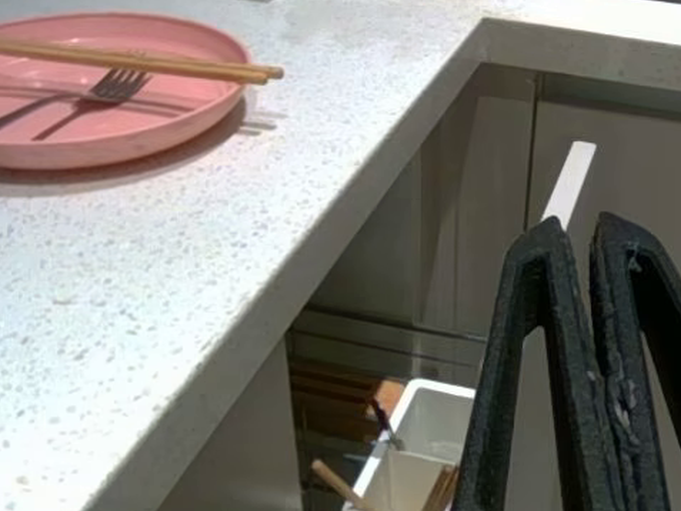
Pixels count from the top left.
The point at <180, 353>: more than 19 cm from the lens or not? yep
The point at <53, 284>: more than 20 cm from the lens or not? yep
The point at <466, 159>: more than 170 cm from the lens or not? nope
